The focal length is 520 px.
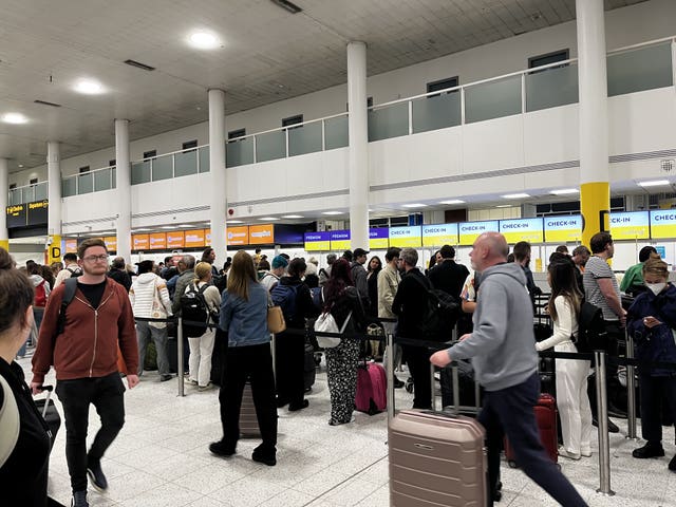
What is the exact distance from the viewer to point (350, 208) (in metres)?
13.1

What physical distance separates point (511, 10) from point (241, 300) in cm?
1049

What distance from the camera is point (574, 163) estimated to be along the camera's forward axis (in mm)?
10266

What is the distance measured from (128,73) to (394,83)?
7.79 m

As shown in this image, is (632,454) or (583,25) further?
(583,25)

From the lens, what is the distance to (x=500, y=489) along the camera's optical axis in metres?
3.61

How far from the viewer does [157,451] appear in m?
4.65

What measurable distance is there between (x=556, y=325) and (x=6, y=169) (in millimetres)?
29831

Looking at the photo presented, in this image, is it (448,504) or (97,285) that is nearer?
(448,504)

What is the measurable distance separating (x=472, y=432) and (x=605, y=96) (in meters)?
8.91

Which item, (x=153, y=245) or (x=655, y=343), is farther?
(x=153, y=245)

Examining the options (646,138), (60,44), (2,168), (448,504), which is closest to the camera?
(448,504)

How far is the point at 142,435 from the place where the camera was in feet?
16.7

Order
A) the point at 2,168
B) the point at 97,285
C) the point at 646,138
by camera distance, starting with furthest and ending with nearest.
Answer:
the point at 2,168, the point at 646,138, the point at 97,285

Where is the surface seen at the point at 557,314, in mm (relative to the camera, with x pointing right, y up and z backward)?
(1764, -489, -4184)

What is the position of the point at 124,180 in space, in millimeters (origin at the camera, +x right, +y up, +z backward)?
(-7913, 2716, -19234)

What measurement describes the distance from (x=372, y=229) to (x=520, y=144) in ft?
17.6

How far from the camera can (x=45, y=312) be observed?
3.41m

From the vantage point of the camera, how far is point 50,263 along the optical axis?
2242 centimetres

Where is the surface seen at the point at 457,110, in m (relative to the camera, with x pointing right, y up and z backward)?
(2.70, 3.22, -11.71)

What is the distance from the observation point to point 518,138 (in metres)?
10.9

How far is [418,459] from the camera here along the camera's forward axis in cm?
288

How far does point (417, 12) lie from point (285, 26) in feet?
10.1
